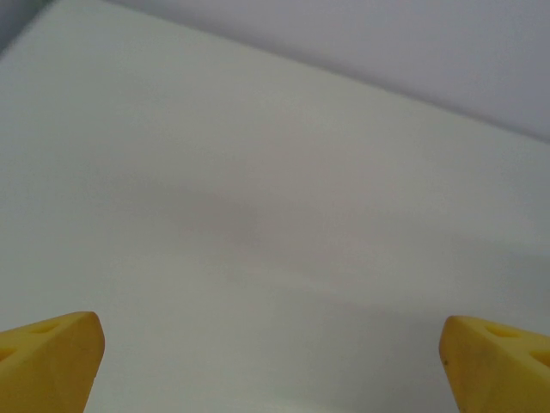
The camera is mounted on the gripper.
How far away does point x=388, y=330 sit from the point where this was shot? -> Depth: 35.3 cm.
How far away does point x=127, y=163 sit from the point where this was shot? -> Depth: 36.6 cm.
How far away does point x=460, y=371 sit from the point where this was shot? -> Depth: 8.6 cm.
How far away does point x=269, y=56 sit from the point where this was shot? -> Depth: 50.9 cm.
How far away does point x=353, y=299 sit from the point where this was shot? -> Depth: 35.9 cm.
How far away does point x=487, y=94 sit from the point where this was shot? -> Depth: 57.8 cm.
